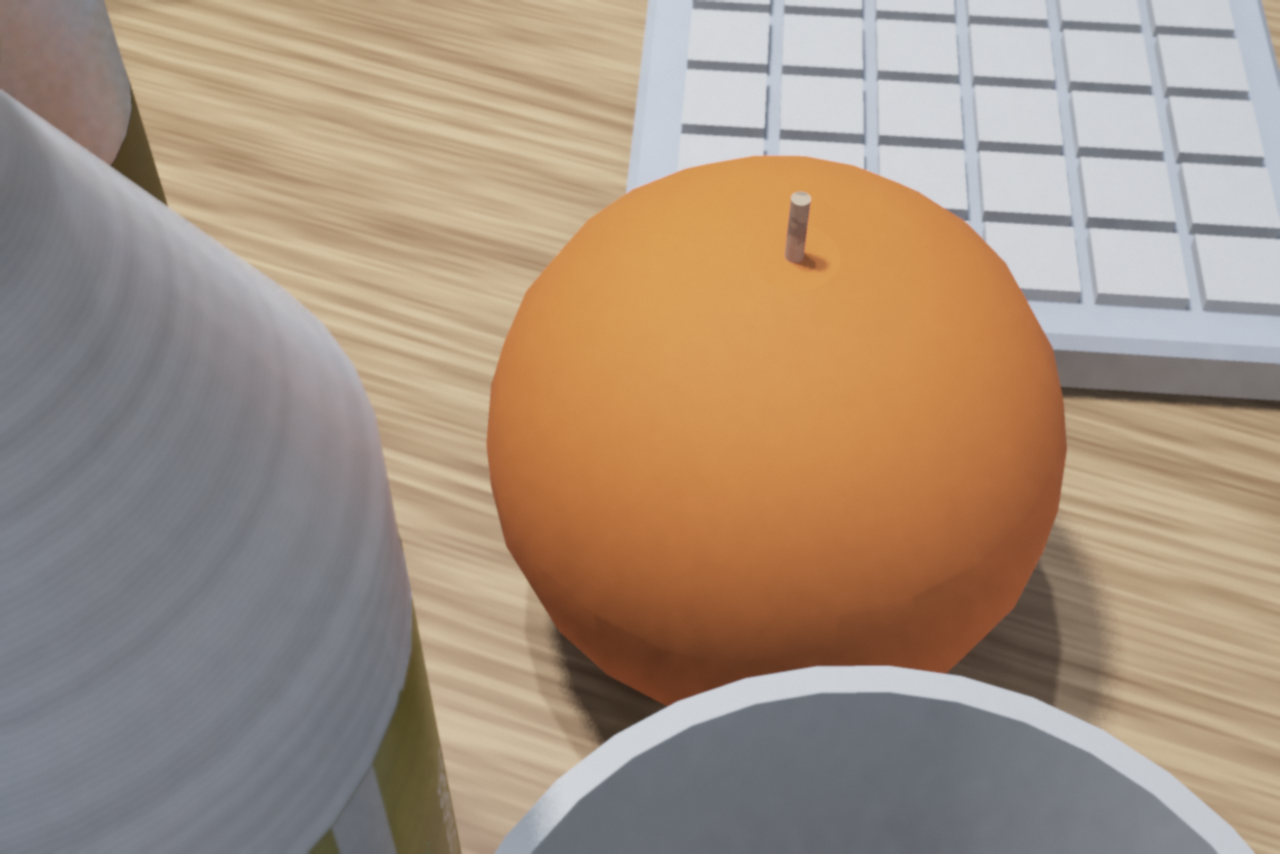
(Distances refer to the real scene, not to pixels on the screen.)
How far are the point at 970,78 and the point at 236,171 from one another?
149mm

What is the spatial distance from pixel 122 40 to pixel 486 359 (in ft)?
0.41

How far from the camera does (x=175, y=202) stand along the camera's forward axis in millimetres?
323

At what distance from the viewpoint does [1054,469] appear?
21.8cm

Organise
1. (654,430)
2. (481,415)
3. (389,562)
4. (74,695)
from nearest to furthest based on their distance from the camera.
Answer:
1. (74,695)
2. (389,562)
3. (654,430)
4. (481,415)

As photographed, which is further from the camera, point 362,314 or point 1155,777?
point 362,314

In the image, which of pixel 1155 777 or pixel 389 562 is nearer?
pixel 389 562

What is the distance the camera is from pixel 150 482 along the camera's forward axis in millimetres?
103

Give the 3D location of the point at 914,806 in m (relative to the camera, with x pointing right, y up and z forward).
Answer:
(0.030, -0.041, 0.177)

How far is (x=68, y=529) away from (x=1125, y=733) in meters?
0.19

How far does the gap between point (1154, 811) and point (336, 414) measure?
0.09 m

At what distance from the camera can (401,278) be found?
1.019ft

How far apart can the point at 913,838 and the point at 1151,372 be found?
5.31 inches

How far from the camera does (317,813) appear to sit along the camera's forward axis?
0.12 m

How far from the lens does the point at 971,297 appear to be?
0.21m

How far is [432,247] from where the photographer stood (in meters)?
0.32

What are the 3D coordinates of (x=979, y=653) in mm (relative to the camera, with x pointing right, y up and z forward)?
(55, -36, 261)

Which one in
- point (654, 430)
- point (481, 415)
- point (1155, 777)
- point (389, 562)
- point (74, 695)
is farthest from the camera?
point (481, 415)

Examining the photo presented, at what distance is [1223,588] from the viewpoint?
0.27 m

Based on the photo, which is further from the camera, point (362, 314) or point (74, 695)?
point (362, 314)

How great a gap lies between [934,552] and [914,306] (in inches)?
1.23

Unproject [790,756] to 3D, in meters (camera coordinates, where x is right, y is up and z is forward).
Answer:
(0.016, -0.035, 0.171)

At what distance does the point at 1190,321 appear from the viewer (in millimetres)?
287
